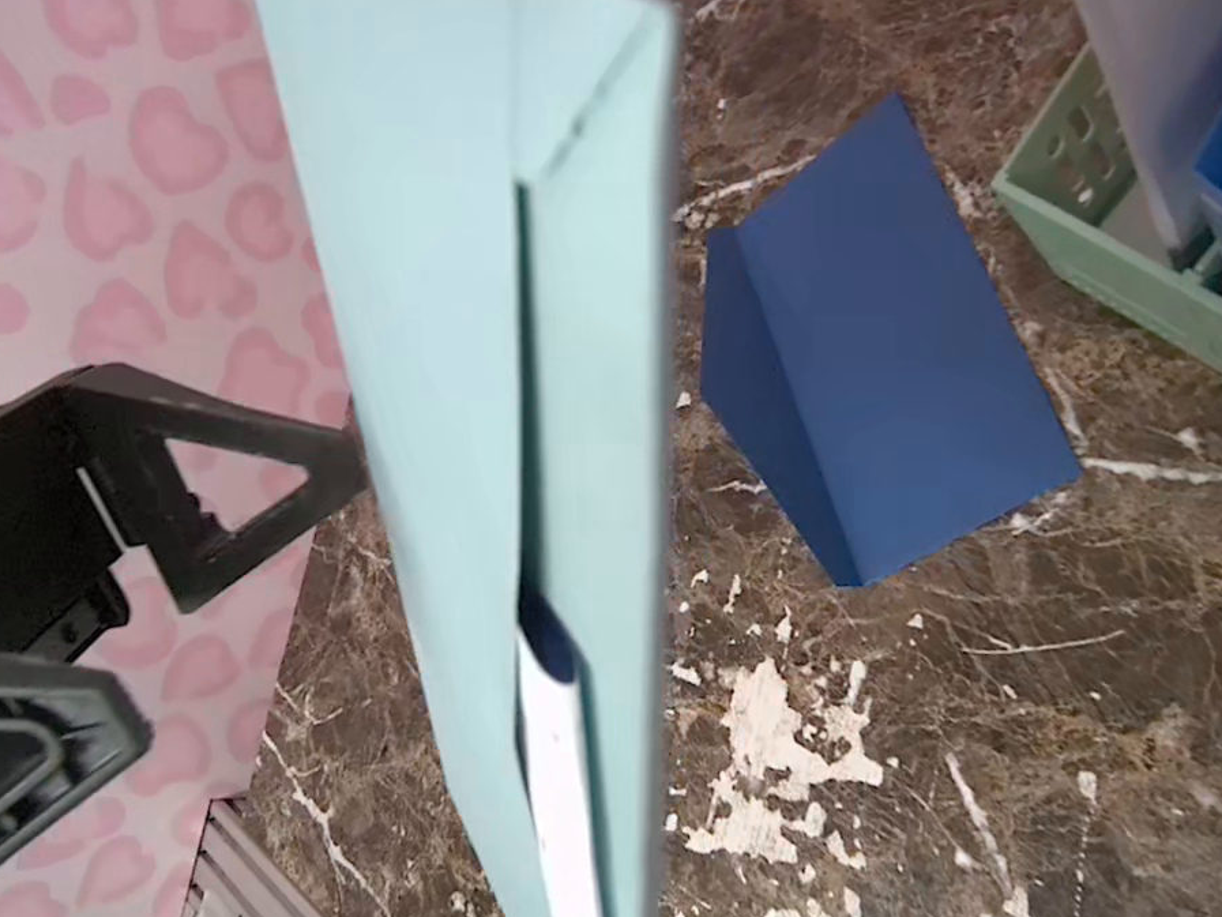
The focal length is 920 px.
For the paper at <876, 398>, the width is 5.5 inches.
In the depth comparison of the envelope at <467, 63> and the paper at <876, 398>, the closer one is the envelope.
